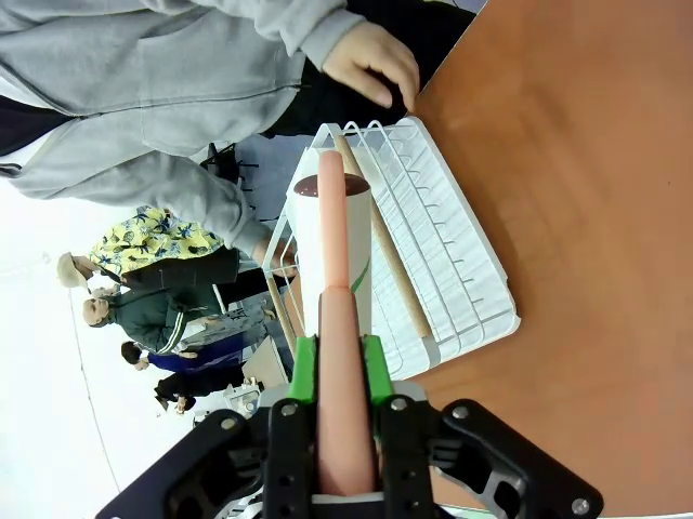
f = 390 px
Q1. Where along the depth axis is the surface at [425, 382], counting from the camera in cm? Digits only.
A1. 61.7

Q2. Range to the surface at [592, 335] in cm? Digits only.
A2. 34.4

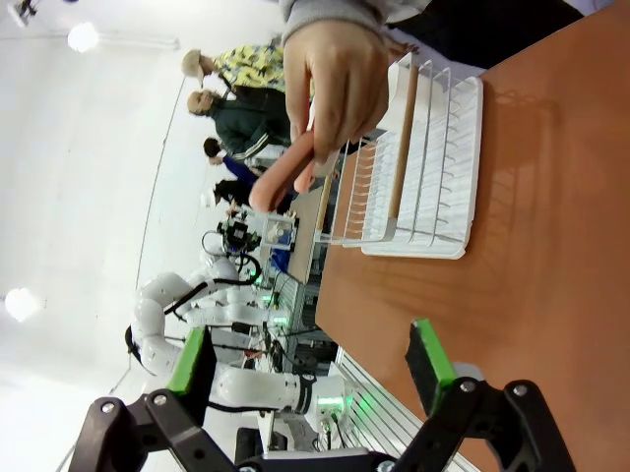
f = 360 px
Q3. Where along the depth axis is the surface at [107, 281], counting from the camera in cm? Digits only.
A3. 445.7

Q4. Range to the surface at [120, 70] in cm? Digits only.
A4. 436.2

